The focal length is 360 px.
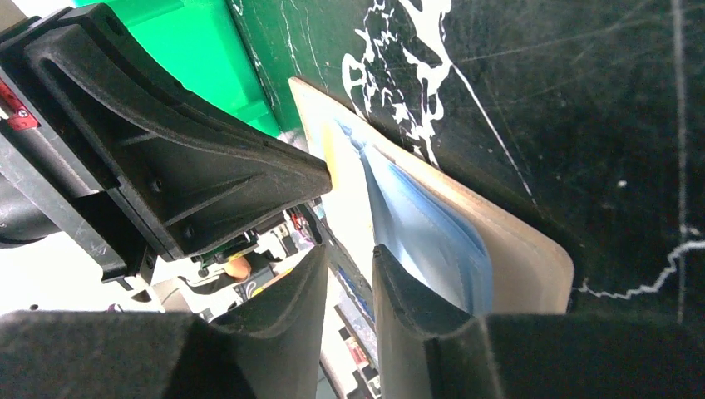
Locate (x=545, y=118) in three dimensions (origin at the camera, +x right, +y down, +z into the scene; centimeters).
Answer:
(3.3, -1.4, 6.1)

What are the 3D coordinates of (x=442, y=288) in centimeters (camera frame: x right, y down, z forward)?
(3.0, 2.8, 12.0)

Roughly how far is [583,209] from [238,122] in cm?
14.6

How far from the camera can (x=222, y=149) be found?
0.488ft

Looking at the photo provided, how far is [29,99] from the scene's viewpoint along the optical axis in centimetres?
10.7

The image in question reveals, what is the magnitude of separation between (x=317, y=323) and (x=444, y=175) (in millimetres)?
59

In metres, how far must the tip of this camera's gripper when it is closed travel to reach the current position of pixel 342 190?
0.041

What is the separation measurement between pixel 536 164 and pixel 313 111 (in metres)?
0.123

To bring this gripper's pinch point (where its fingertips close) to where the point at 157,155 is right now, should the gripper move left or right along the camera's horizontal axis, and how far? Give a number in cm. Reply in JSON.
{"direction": "left", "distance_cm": 7.8}

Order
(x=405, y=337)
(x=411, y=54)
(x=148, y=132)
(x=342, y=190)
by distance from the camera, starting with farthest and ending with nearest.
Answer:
(x=342, y=190), (x=148, y=132), (x=411, y=54), (x=405, y=337)

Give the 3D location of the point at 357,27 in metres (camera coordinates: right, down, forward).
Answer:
(0.001, -0.050, 0.102)

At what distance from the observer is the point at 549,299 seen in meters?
0.078

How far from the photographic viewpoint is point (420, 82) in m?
0.089

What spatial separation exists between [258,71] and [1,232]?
0.568 ft

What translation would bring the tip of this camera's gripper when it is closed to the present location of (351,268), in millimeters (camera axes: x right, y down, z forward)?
(0, 46, 207)

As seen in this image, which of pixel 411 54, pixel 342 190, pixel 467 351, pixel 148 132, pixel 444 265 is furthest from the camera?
pixel 342 190

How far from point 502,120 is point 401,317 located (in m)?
0.044

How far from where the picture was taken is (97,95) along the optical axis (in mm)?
116

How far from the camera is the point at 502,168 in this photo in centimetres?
7.7

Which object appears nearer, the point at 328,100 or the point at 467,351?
the point at 467,351

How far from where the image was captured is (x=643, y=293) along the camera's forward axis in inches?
2.41

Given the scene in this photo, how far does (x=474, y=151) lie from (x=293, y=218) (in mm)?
445

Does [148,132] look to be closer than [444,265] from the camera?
No

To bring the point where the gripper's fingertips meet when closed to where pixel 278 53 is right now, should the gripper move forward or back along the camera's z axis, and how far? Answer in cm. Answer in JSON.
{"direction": "forward", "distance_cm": 3.8}

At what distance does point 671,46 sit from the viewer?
4.1cm

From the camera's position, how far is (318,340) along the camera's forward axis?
117 mm

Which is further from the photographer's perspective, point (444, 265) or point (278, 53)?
point (278, 53)
